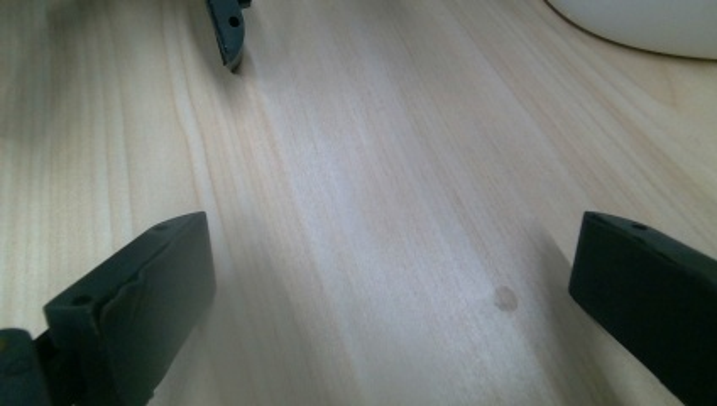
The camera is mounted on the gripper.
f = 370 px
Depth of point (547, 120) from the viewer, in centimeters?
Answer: about 12.3 centimeters
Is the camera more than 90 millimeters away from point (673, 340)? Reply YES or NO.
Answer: NO
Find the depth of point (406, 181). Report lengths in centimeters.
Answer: about 11.3 centimeters
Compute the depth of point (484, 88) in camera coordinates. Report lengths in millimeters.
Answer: about 130 millimeters
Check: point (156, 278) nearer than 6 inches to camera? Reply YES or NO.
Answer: YES
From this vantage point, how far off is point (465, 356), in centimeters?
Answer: about 9.0 centimeters
